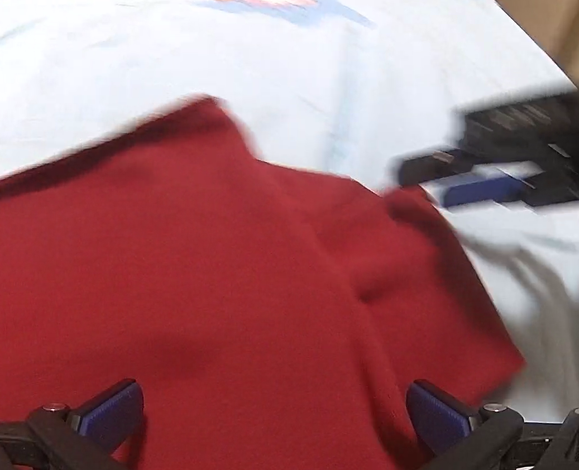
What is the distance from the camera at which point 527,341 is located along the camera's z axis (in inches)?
8.61

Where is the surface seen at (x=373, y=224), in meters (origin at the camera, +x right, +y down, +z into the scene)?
(0.048, -0.007, 0.241)

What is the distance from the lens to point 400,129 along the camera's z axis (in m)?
0.360

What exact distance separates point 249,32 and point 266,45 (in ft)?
0.150

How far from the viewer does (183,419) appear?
0.498 ft

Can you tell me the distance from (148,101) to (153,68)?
0.233 feet

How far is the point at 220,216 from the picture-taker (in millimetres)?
229

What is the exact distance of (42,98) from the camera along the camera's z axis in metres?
0.326

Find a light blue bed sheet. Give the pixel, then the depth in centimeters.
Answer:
[101,38], 43.1 centimeters

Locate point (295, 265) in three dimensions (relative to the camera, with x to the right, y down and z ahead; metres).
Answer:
(0.003, 0.016, 0.211)

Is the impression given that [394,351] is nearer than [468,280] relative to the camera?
Yes

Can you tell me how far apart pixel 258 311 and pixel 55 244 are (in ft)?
0.390

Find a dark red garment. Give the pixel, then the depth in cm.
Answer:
(130, 279), 19.4 cm

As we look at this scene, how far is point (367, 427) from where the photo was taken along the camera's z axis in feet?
0.515

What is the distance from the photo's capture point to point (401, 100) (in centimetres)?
40.2

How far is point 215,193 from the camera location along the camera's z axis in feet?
0.788

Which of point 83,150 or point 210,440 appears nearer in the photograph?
point 210,440

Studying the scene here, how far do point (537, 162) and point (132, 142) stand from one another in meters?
0.239

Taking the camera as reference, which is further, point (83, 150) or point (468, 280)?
point (83, 150)
